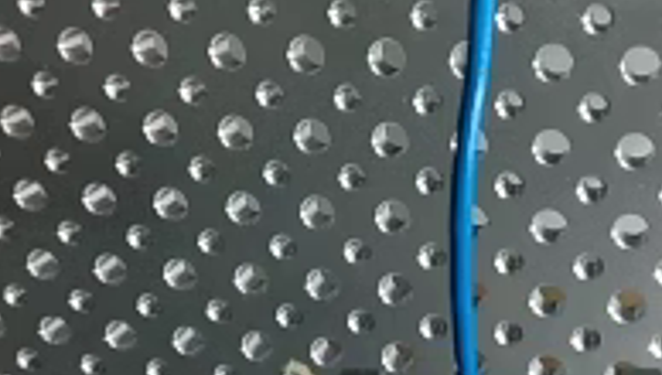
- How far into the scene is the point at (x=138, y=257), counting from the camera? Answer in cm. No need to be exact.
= 29
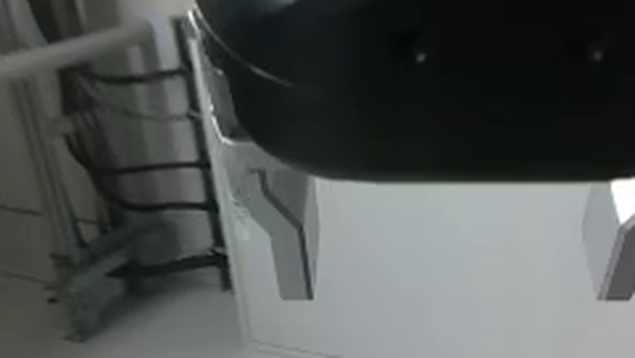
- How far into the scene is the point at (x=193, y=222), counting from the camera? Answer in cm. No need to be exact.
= 210
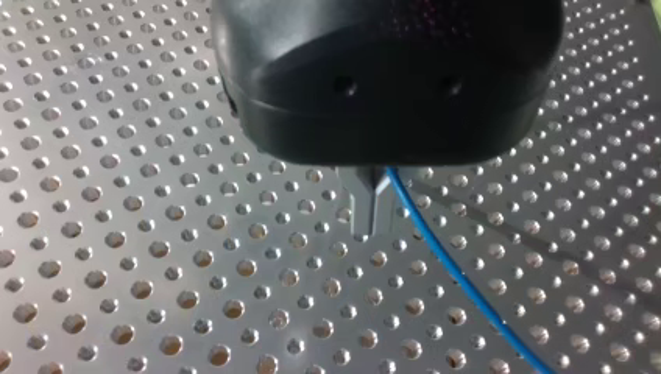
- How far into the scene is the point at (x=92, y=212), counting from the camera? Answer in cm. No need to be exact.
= 22
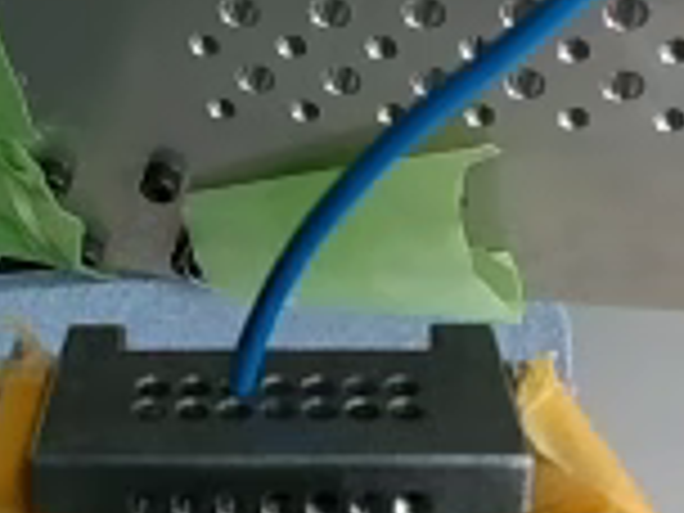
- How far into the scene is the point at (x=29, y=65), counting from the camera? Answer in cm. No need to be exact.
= 32
